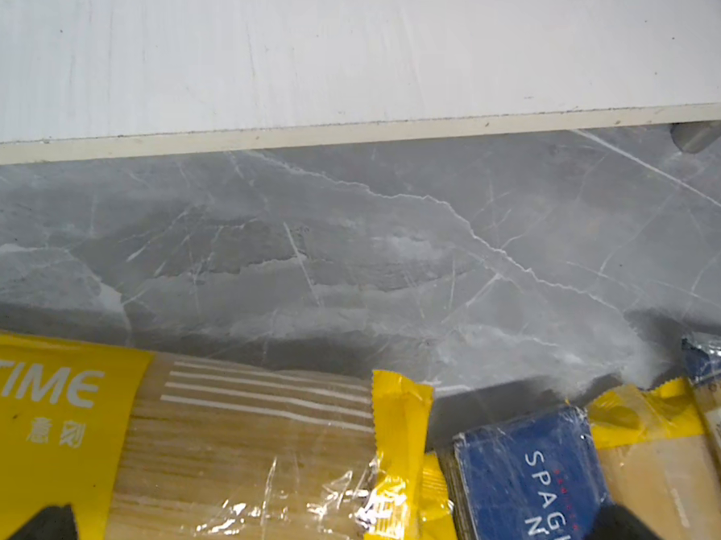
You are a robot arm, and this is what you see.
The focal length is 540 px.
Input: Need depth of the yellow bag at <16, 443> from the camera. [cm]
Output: 21.1 cm
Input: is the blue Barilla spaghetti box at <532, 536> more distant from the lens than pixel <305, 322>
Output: No
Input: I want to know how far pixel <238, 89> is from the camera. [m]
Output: 0.257 m
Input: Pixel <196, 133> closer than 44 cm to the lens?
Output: Yes
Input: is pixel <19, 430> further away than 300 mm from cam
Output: No
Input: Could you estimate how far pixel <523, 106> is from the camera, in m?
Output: 0.286 m
